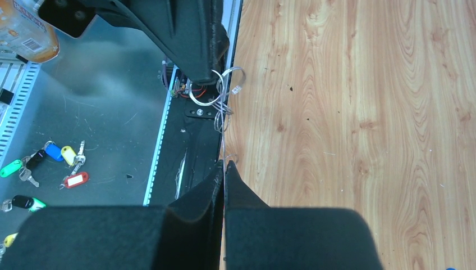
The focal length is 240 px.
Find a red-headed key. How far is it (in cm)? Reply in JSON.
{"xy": [78, 179], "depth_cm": 48.7}
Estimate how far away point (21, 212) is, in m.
0.481
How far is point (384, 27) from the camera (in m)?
0.528
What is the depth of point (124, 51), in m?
0.572
